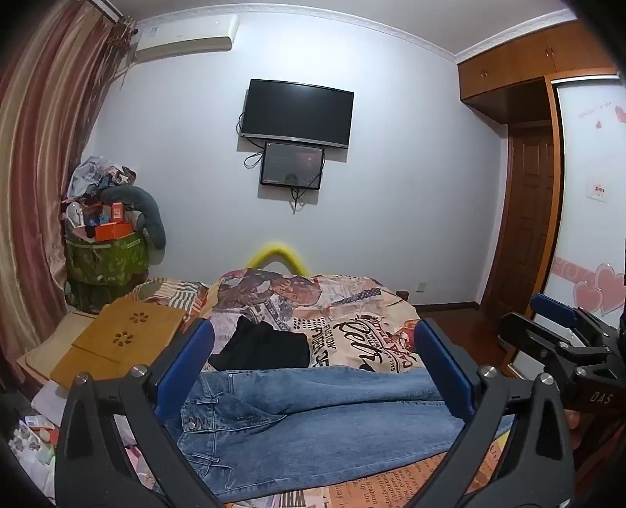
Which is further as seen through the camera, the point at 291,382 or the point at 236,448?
the point at 291,382

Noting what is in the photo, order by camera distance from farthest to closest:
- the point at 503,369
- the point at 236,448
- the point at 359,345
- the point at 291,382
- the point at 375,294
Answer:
the point at 503,369
the point at 375,294
the point at 359,345
the point at 291,382
the point at 236,448

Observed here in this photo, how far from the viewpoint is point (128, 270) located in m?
1.181

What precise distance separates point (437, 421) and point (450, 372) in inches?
16.21

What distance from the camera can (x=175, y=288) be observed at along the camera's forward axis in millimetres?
973

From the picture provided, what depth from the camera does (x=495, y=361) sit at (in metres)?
1.268

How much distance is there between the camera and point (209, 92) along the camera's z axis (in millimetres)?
1302

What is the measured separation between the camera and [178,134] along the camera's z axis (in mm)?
1345

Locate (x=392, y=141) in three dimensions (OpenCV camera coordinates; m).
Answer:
(0.585, -0.828, 1.598)

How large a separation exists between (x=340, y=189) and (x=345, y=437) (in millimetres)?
1534

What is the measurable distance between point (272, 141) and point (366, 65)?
98.6 centimetres

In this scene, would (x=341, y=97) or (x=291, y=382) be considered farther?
(x=341, y=97)

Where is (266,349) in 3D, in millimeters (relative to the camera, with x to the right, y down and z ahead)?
(-139, 284, 658)

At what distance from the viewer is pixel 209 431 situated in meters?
0.326

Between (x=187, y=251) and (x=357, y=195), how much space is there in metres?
1.281

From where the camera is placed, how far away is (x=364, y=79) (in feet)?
4.711

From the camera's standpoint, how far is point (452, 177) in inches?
69.08

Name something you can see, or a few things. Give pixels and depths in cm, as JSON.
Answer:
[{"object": "jeans", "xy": [313, 414], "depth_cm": 35.8}, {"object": "bed", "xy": [371, 312], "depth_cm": 83.6}]
